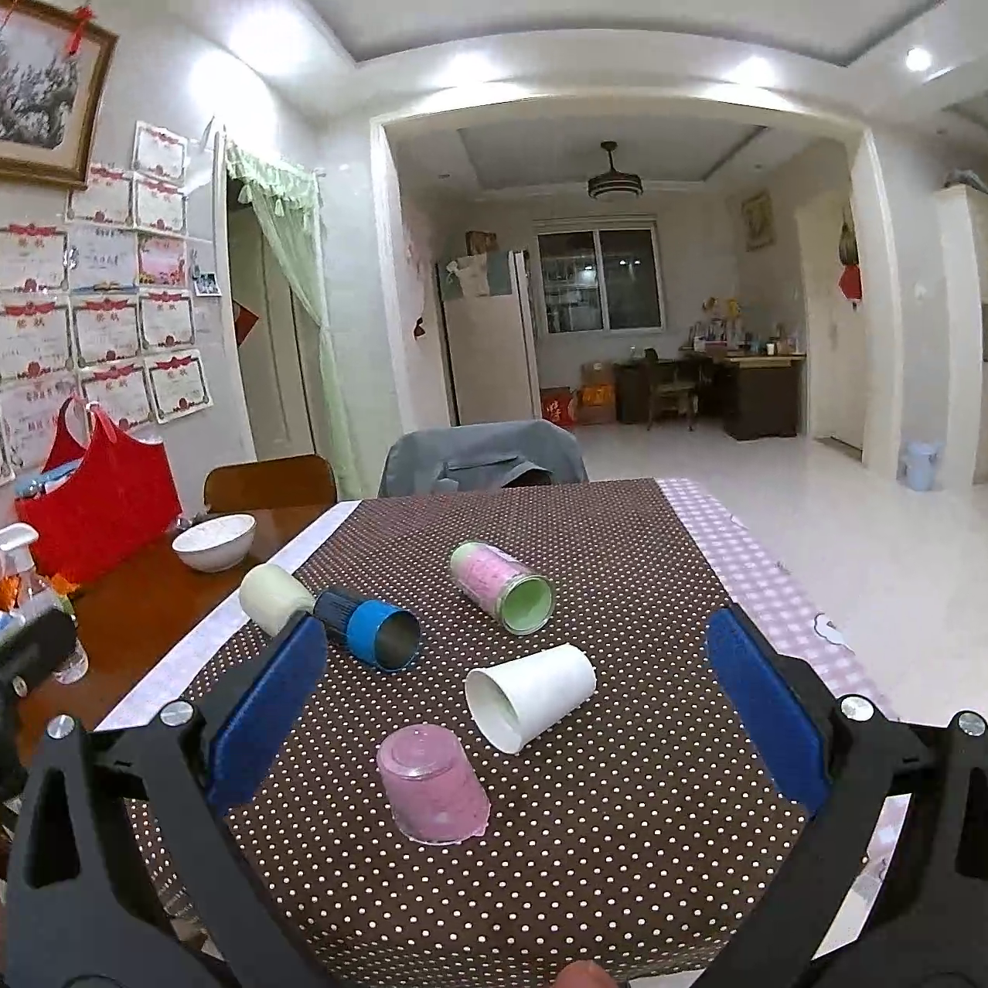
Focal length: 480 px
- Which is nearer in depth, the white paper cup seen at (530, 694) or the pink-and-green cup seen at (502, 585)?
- the white paper cup
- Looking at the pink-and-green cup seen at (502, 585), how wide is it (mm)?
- approximately 64 millimetres
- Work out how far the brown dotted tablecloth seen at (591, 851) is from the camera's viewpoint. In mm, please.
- approximately 235 millimetres
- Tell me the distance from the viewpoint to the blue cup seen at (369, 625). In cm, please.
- approximately 43.0 centimetres
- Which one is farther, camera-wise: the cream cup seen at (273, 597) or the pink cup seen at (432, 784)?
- the cream cup
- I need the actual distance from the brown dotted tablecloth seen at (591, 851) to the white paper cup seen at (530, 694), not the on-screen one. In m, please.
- approximately 0.127 metres
